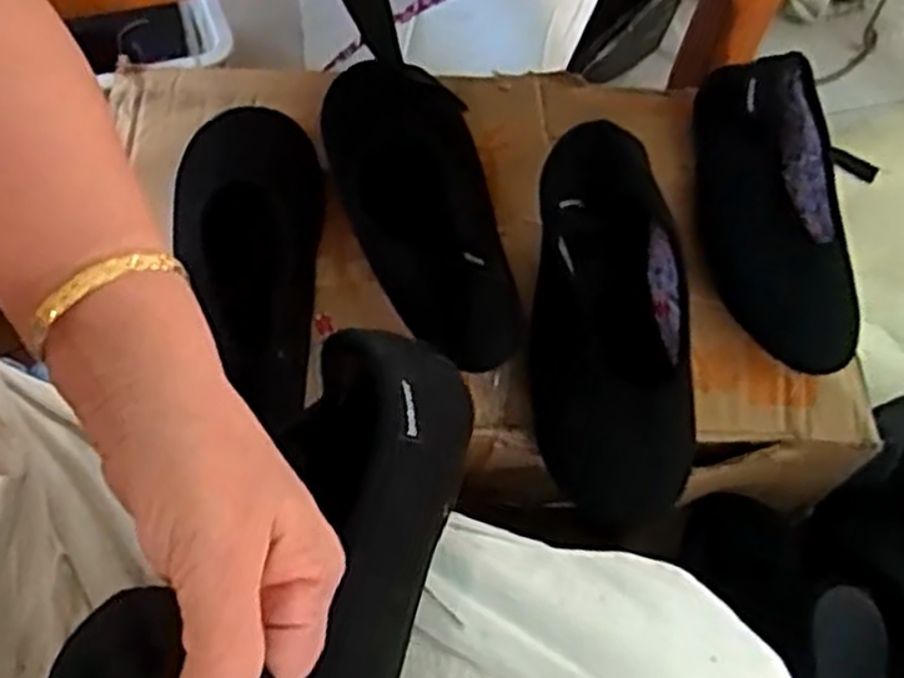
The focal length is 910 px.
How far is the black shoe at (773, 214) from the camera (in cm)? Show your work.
Edge pixels: (792, 52), (800, 373)
Actual size across the view: about 22.3 cm
Size in pixels = sqrt((800 - 792)^2 + (373 - 52)^2) = 321 px
Distance = focal length * actual size / size in pixels = 910 * 22.3 / 321 = 63.2 cm
